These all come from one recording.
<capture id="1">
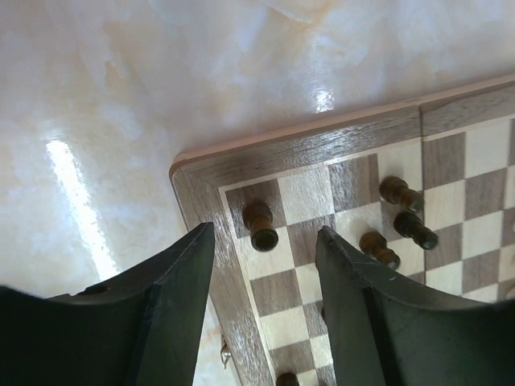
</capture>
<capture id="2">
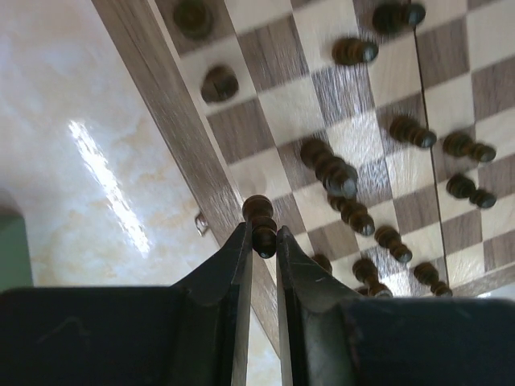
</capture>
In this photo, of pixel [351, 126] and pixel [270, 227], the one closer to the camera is pixel [270, 227].
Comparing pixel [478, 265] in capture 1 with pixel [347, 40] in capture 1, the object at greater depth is pixel [478, 265] in capture 1.
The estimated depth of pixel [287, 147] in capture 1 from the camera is 7 inches.
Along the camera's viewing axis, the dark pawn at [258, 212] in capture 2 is 7 inches out.
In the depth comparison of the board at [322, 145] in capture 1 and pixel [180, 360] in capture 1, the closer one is pixel [180, 360] in capture 1.
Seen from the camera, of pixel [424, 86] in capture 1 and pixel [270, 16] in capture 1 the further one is pixel [424, 86] in capture 1.
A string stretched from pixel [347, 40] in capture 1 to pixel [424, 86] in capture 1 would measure 2 inches.
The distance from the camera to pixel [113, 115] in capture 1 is 7 inches.
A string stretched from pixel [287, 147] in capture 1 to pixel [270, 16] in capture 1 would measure 3 inches.
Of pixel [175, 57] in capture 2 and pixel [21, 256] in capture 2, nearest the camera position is pixel [175, 57] in capture 2.
